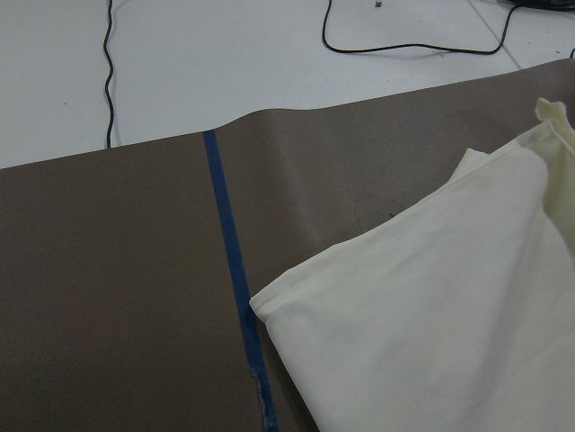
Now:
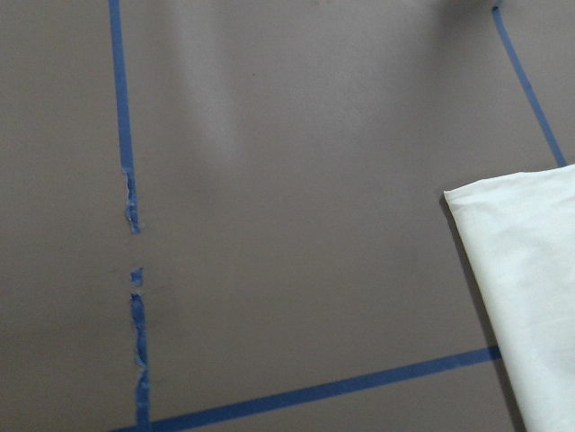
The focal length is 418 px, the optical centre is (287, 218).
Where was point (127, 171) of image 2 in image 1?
[257, 373]
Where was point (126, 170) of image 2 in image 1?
[255, 371]
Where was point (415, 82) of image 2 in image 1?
out of view
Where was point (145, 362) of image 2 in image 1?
out of view
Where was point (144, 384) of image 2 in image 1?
out of view
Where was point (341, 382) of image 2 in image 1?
out of view
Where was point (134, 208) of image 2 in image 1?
[273, 427]
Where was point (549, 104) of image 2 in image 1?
out of view
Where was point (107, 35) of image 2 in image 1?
[209, 185]
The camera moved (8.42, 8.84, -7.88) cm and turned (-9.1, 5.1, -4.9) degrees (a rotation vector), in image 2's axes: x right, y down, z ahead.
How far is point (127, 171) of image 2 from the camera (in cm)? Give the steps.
In image 1: (257, 373)
Lens distortion: small
Without the rotation = (257, 373) rotated by (9.1, -5.1, 4.9) degrees = (211, 298)
Shift in y = 298 - 171 = 127 px
Pixels from centre = 298 - 218 = 80 px
Depth = (focal length * move down - pixels from centre * move ahead) / shift = (418 * 8.84 - 80 * (-7.88)) / 127 = (3695.12 - (-630.4)) / 127 = 4325.52 / 127 = 34.1 cm
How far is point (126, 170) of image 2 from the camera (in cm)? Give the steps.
In image 1: (255, 371)
Lens distortion: small
Without the rotation = (255, 371) rotated by (9.1, -5.1, 4.9) degrees = (210, 296)
Shift in y = 296 - 170 = 126 px
Pixels from centre = 296 - 218 = 78 px
Depth = (focal length * move down - pixels from centre * move ahead) / shift = (418 * 8.84 - 78 * (-7.88)) / 126 = (3695.12 - (-614.64)) / 126 = 4309.76 / 126 = 34.2 cm
